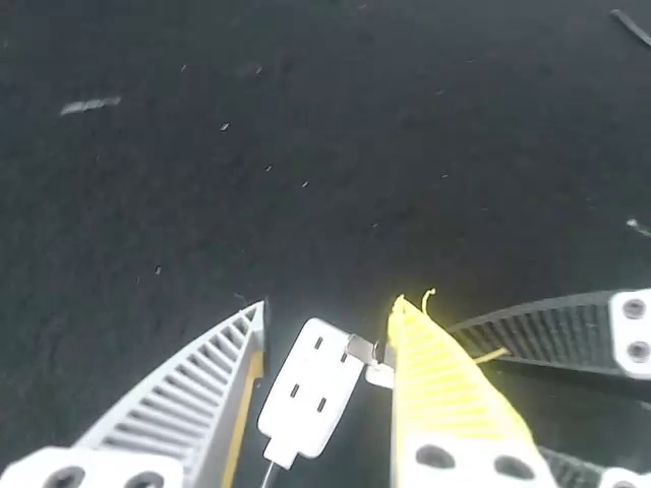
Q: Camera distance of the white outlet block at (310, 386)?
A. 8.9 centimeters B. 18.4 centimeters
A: B. 18.4 centimeters
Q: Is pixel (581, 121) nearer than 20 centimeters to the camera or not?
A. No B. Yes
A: A. No
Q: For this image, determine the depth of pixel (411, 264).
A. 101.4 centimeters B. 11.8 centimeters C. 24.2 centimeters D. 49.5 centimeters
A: C. 24.2 centimeters
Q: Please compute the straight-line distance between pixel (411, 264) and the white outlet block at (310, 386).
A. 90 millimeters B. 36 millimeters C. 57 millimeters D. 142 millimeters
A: A. 90 millimeters
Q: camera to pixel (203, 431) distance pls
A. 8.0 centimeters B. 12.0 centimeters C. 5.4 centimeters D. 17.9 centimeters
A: A. 8.0 centimeters
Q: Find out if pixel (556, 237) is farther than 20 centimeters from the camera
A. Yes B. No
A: A. Yes
